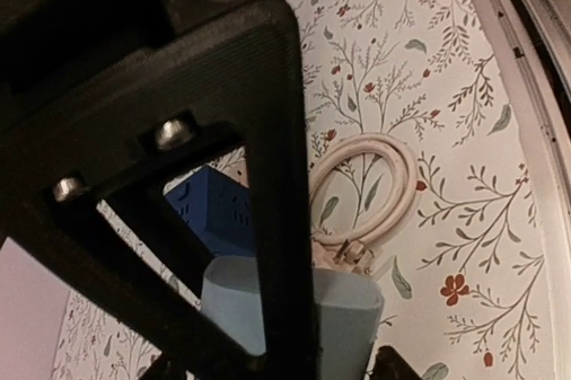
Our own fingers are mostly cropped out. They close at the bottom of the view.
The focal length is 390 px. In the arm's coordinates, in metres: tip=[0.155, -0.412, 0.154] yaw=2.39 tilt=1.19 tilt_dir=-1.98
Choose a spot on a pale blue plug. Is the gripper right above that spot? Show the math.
Pale blue plug: pixel (344, 345)
Spot straight below the gripper: (279, 368)
Gap right in the image ≈ 0.024 m
Gap up in the image ≈ 0.002 m
Image right, in the arm's axes = (cos(yaw), sin(yaw)) = (cos(2.39), sin(2.39)) = (-0.731, 0.683)
Image up, in the arm's axes = (-sin(yaw), cos(yaw)) = (-0.683, -0.731)
Move = gap right · image right + gap up · image up = 0.024 · (-0.731, 0.683) + 0.002 · (-0.683, -0.731) = (-0.019, 0.015) m
Goal = tip + move = (0.155, -0.412) + (-0.019, 0.015) = (0.136, -0.397) m
Distance to move = √((-0.019)² + 0.015²) = 0.024 m
Lined up (within 0.02 m)? 0.024 ≥ 0.02, so no
